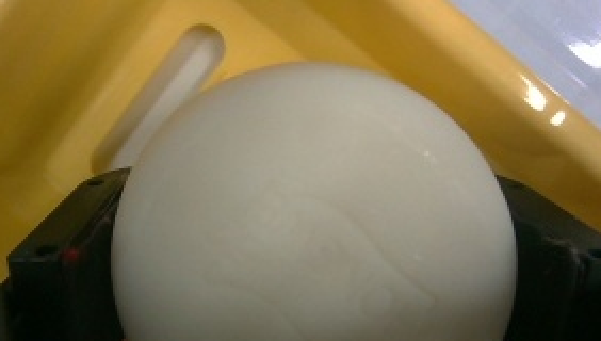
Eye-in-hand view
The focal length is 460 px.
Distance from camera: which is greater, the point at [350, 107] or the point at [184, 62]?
the point at [184, 62]
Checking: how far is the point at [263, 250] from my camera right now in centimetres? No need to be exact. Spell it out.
six centimetres
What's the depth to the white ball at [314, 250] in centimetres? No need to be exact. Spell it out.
six centimetres
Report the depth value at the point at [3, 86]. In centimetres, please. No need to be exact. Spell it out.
eight centimetres
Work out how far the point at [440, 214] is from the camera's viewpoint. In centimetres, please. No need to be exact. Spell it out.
seven centimetres
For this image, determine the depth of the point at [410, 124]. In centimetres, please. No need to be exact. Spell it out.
seven centimetres
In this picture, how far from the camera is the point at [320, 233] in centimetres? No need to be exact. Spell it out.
six centimetres
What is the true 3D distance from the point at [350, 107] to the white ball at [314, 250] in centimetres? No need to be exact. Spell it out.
two centimetres
